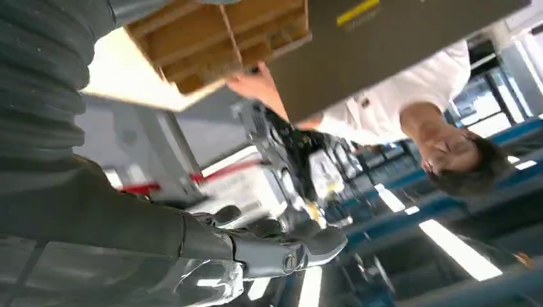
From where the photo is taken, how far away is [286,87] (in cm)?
46.4

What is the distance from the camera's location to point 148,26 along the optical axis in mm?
286

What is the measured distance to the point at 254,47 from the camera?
1.191ft

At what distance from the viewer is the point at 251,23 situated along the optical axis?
0.33 m

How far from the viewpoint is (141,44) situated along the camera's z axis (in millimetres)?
312

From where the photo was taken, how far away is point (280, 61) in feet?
1.58

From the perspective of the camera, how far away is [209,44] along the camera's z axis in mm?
335

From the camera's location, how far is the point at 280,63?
18.91 inches
